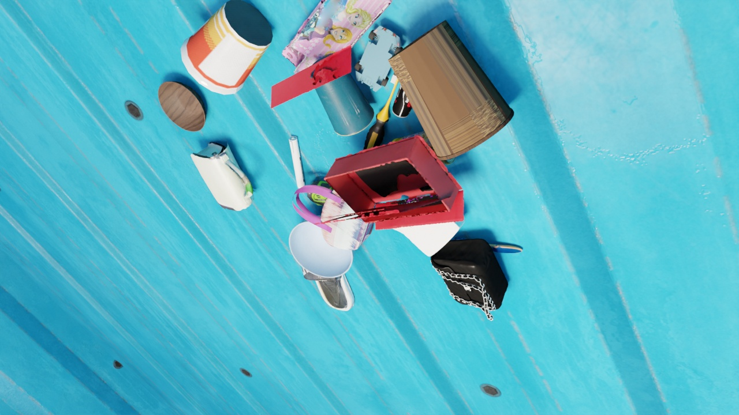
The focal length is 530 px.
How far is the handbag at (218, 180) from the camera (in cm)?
117.2
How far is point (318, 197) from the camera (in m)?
1.105
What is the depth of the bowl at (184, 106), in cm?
113.1
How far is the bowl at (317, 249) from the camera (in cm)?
118.1
